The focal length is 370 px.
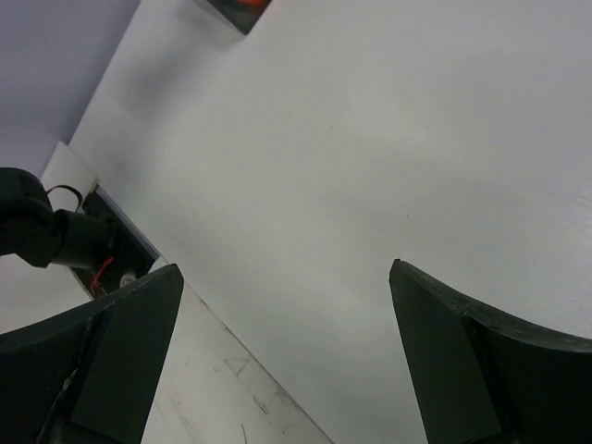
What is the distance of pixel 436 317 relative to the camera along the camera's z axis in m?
0.10

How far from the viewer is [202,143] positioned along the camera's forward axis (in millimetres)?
403

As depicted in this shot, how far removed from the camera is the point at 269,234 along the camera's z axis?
1.038 feet

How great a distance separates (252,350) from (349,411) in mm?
93

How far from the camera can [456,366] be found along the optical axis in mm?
90

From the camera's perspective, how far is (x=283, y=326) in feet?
0.94

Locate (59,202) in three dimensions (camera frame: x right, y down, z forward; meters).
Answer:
(-0.375, -0.036, 0.570)

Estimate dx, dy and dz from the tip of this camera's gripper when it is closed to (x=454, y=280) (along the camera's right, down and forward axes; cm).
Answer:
(10.2, 1.5, 7.6)

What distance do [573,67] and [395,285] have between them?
7.37 inches

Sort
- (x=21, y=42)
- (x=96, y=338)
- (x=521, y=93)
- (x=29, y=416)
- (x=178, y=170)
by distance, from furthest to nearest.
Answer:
(x=21, y=42) → (x=178, y=170) → (x=521, y=93) → (x=96, y=338) → (x=29, y=416)

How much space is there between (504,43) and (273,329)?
26.3 centimetres

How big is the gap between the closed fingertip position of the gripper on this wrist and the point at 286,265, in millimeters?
150

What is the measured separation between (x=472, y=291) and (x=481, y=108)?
12.1 cm

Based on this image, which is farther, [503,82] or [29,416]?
[503,82]

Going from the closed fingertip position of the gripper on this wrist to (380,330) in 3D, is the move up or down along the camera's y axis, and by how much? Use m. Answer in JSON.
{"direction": "down", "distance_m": 0.051}

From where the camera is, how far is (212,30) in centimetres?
45.2

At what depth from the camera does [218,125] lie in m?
0.40

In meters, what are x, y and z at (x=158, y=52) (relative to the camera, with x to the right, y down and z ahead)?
(-0.198, -0.246, 0.516)

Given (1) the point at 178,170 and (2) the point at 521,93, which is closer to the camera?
(2) the point at 521,93

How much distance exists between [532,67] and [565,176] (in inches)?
3.04

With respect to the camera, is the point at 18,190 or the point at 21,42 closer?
the point at 18,190

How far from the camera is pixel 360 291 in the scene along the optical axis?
0.843 feet

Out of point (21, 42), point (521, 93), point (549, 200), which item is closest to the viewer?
point (549, 200)

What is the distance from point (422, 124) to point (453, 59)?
2.05 inches

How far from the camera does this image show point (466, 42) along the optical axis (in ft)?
0.85

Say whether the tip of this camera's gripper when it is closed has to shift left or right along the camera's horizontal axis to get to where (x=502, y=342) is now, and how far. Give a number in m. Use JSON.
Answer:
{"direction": "right", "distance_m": 0.045}

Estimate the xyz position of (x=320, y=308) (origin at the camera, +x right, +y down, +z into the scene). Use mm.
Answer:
(17, 62, 271)
